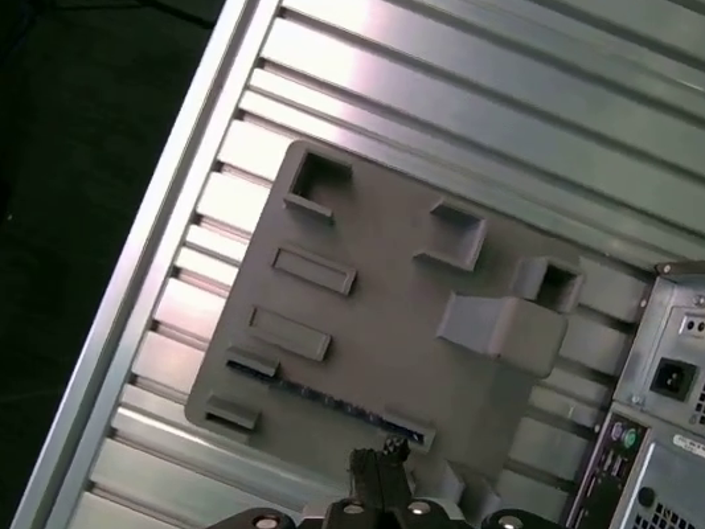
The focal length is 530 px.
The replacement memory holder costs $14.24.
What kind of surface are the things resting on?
They are resting on a shiny, silver metal surface with long grooves.
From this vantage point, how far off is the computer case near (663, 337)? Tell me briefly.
35.5cm, roughly.
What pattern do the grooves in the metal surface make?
Parallel straight lines
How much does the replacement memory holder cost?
The replacement memory holder costs $14.24.
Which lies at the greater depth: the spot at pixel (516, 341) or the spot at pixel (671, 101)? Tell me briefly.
The spot at pixel (671, 101).
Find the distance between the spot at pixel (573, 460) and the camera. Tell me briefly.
36.7cm from the camera.
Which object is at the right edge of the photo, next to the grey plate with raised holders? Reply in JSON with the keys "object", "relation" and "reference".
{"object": "computer case", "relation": "next to", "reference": "grey plate with raised holders"}
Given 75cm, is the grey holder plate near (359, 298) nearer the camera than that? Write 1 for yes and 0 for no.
1
